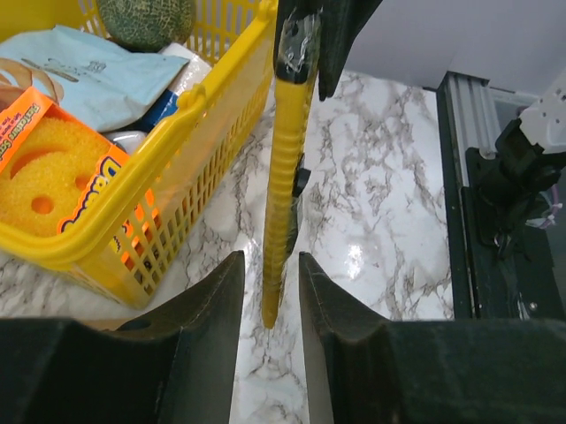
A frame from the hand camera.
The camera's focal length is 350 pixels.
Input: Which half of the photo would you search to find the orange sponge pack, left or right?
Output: Left.
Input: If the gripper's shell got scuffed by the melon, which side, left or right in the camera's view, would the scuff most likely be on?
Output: Left.
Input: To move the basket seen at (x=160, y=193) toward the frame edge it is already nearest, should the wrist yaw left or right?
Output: Right.
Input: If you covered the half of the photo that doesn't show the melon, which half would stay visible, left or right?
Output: Left.
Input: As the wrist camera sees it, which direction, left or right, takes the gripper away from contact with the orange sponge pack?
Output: Right.
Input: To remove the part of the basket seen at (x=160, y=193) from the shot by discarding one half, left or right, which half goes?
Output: Left.
